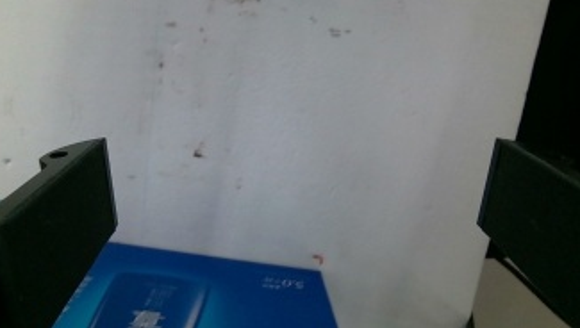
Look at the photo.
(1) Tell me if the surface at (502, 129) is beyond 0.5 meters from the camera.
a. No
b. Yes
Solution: a
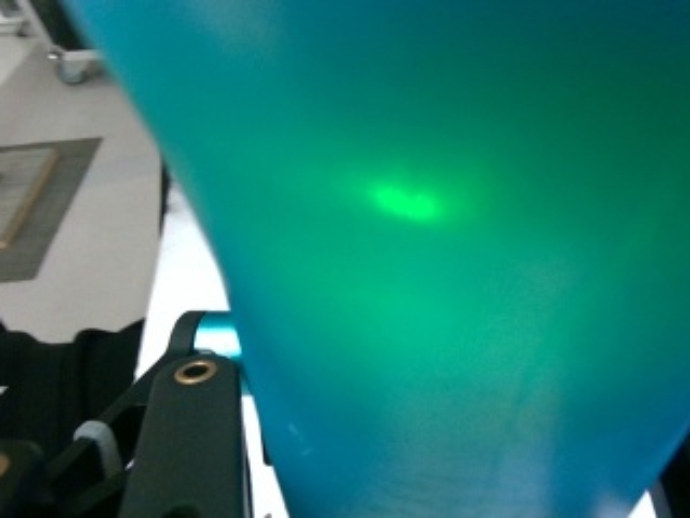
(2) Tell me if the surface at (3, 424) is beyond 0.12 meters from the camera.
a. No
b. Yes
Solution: b
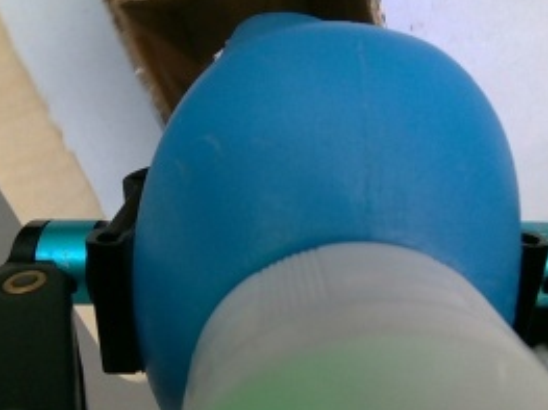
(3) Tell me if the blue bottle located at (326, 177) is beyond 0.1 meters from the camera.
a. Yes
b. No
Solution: b
